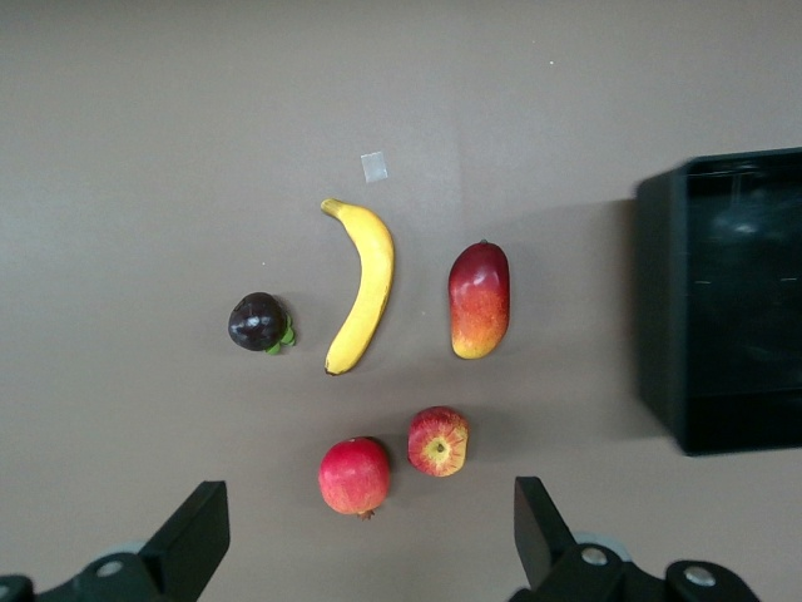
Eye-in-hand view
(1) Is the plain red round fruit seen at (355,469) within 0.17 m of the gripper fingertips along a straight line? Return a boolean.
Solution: False
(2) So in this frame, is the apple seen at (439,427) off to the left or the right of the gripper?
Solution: Right
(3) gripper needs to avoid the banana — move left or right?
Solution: Right
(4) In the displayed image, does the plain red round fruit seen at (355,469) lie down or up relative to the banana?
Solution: Down
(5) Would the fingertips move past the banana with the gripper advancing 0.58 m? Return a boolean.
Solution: True
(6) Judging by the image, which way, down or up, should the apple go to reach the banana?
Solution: Up
